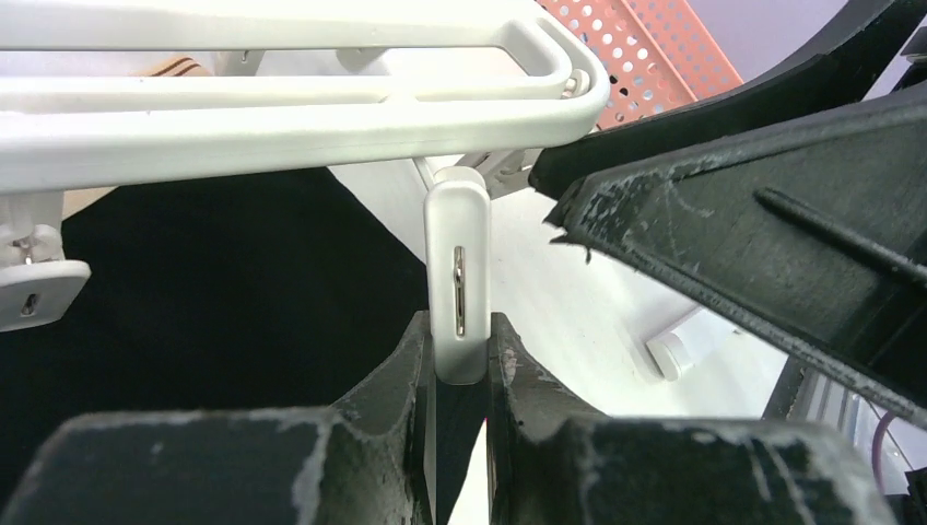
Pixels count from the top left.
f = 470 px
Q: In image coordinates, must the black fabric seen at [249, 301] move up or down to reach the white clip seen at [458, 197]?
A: up
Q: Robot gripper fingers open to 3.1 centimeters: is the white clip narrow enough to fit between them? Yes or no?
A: yes
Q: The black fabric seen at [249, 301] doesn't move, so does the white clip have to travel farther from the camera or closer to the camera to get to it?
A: farther
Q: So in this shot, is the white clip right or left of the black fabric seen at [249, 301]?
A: right
